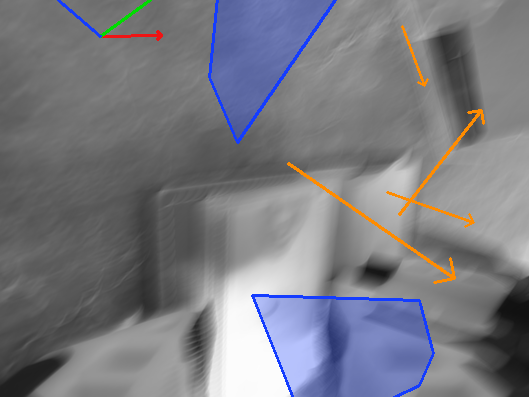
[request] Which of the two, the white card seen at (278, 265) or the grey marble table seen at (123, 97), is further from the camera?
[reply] The white card is further away.
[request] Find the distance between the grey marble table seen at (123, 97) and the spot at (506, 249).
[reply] They're about 530 millimeters apart.
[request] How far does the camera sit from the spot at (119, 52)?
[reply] It's roughly 76 millimeters from the lens.
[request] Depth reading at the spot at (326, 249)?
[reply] About 136 millimeters.
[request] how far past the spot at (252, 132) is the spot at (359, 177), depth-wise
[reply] Roughly 35 millimeters.
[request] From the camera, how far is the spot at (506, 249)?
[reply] The spot at (506, 249) sits about 451 millimeters away.
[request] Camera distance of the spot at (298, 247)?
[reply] Looks like 121 millimeters.
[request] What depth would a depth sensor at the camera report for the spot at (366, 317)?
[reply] 81 millimeters, roughly.
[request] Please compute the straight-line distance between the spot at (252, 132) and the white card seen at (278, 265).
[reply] I get 47 millimeters.
